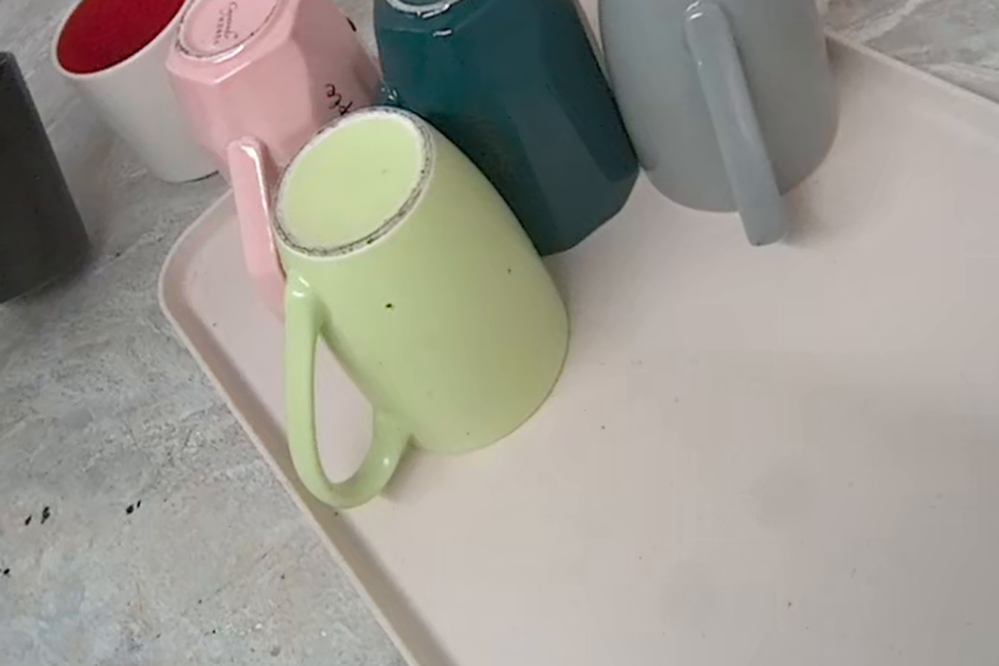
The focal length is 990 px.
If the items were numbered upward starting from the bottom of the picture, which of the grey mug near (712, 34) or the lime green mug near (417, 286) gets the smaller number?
The lime green mug.
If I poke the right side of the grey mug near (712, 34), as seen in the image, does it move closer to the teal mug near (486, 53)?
Yes.
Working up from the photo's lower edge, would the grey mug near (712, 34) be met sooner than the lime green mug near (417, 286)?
No.
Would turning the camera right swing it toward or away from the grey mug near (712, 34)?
Toward.
